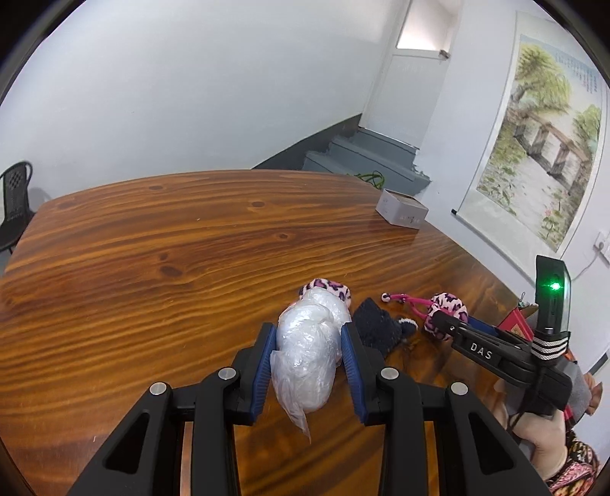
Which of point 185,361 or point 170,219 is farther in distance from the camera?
point 170,219

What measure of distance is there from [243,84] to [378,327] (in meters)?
1.74

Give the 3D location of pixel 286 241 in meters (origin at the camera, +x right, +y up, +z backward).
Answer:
(-0.033, 0.039, -0.339)

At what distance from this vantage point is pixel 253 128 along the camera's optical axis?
1.48 metres

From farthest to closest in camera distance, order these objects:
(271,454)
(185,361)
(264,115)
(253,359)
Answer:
1. (264,115)
2. (185,361)
3. (271,454)
4. (253,359)

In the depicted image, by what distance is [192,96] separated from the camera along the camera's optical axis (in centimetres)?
109.3

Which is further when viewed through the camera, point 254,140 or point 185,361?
point 254,140

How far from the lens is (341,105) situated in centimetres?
166.2

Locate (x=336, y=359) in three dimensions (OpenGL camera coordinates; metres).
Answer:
(0.014, -0.047, -0.114)

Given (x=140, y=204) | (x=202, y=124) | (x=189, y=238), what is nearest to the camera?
(x=189, y=238)

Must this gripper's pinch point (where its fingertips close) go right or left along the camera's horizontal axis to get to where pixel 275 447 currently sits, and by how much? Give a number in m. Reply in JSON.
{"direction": "left", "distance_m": 0.023}

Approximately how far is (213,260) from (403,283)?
0.27 meters

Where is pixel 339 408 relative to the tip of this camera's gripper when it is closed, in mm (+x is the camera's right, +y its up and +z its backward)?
(26, -80, -36)

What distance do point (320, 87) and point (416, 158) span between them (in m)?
0.94

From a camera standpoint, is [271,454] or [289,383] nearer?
[289,383]

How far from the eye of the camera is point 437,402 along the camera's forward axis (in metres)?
0.06

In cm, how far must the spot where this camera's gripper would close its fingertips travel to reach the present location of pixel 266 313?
10.8

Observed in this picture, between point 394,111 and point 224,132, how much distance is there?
4.487 feet

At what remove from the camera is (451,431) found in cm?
4.7

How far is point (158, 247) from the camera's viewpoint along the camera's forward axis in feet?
0.85

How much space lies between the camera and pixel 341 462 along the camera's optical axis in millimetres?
129

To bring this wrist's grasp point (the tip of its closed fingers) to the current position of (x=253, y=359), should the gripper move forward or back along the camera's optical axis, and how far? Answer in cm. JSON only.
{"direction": "back", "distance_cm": 4.4}

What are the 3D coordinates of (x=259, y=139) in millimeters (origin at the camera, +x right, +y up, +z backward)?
(-374, 979, -1571)

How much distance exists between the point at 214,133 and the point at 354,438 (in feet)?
5.80

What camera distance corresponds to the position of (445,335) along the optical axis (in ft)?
0.77

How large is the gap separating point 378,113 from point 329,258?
6.573 feet

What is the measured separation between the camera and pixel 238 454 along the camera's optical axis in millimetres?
119
